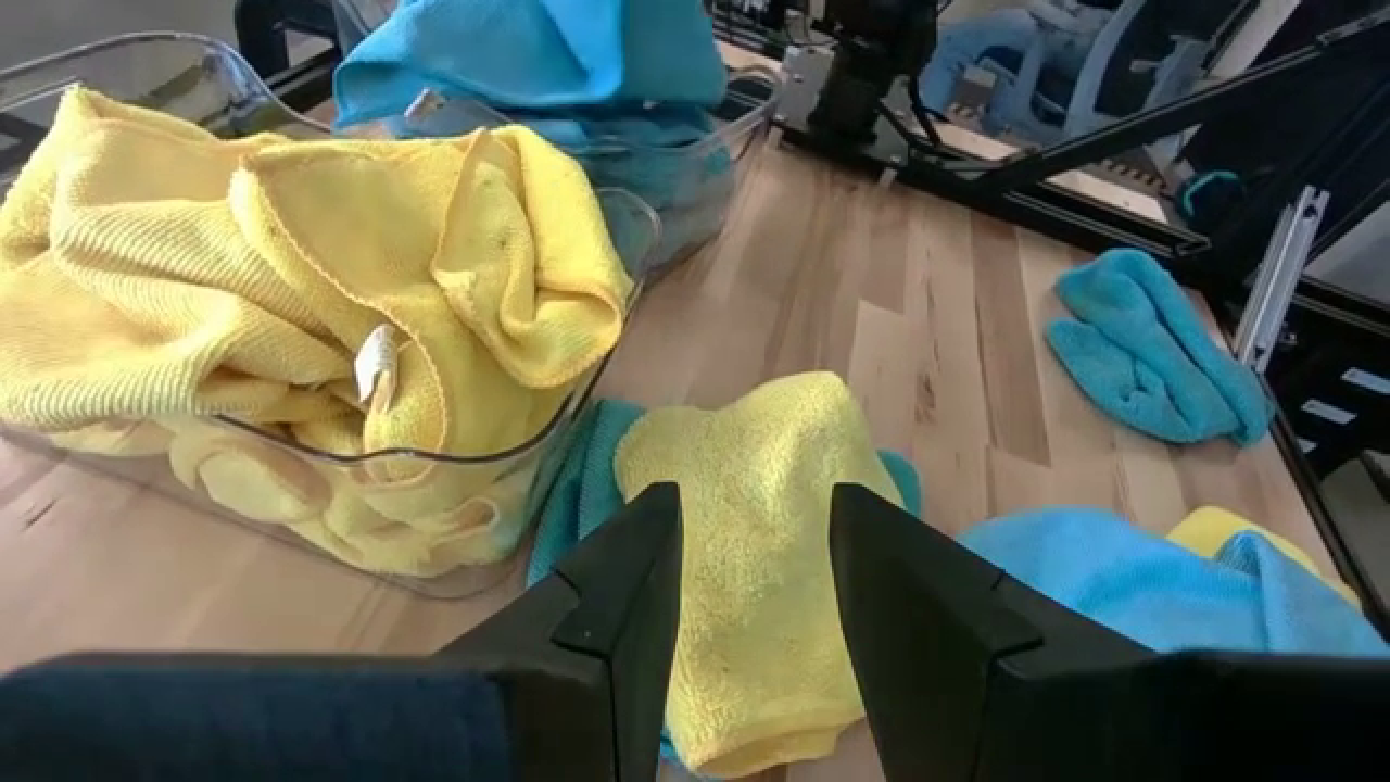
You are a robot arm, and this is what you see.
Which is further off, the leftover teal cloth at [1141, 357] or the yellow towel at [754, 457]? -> the leftover teal cloth
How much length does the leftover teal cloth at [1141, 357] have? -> about 16.0 centimetres
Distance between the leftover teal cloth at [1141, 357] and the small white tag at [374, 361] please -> about 49.3 centimetres
